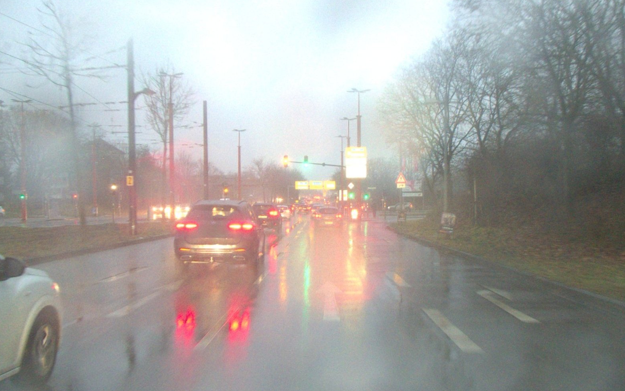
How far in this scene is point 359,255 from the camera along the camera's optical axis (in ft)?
214

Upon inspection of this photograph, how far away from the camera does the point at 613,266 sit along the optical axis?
561 inches

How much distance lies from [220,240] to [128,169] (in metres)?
16.4

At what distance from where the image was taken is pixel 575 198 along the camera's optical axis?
23.7 m

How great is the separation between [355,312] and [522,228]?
3925cm

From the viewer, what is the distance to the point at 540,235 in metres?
23.4

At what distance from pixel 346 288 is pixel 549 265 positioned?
164 feet

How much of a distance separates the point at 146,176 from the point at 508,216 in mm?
17556

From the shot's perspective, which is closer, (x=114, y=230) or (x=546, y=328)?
(x=546, y=328)

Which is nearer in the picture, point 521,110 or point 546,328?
point 546,328

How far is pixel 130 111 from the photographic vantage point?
28.9 metres

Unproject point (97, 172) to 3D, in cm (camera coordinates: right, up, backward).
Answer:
(-931, 95, -2840)

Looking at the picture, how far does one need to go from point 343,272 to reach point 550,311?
55.6 m

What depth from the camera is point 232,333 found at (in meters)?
13.5

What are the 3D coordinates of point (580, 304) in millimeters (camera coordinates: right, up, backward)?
(4610, -1777, -10806)

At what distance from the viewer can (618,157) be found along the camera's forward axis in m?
26.9

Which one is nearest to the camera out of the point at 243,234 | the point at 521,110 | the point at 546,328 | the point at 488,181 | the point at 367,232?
the point at 546,328

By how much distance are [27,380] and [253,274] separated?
8594mm

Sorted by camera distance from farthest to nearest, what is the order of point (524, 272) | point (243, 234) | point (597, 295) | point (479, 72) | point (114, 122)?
point (114, 122), point (479, 72), point (524, 272), point (243, 234), point (597, 295)

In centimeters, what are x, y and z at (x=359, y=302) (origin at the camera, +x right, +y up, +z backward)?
(475, -1028, -6476)

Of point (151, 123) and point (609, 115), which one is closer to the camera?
point (609, 115)

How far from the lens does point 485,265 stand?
1778 cm

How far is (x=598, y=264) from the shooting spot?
14706mm
